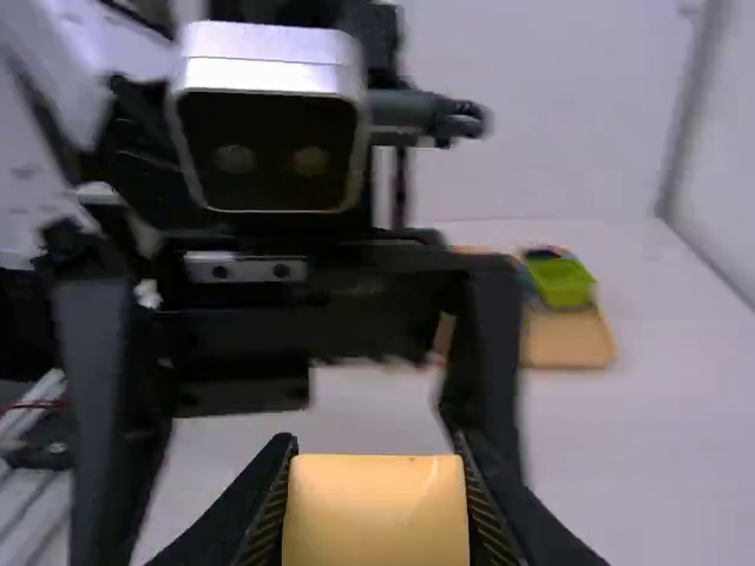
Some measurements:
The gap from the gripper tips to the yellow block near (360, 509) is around 1.9 centimetres.
